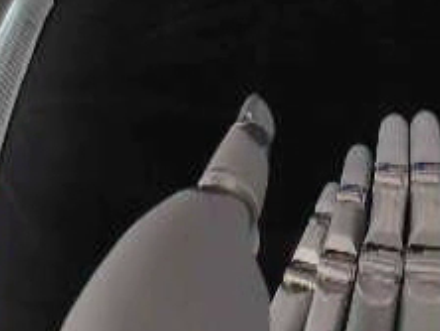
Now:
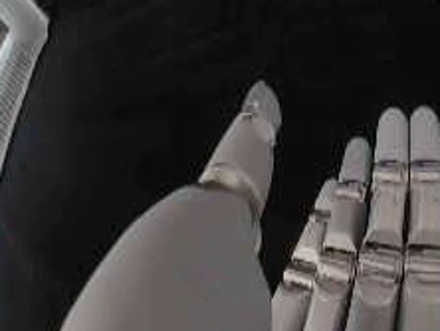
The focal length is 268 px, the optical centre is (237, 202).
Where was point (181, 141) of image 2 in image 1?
[186, 112]
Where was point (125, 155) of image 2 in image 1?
[130, 123]
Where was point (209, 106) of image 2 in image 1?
[214, 79]
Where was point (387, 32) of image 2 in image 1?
[393, 20]
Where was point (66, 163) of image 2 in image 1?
[71, 129]
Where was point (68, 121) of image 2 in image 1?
[73, 88]
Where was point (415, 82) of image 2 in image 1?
[417, 72]
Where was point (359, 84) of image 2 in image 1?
[363, 68]
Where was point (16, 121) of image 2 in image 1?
[21, 87]
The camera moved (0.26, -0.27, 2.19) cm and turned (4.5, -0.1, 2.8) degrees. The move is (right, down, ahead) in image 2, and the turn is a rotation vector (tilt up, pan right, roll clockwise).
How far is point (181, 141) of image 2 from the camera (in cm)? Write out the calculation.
Same point in image 1: (186, 112)
Lens distortion: too large to triangulate
Estimated depth ≈ 71.9 cm
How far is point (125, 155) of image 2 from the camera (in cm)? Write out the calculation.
Same point in image 1: (130, 123)
Lens distortion: too large to triangulate
Estimated depth ≈ 77.4 cm
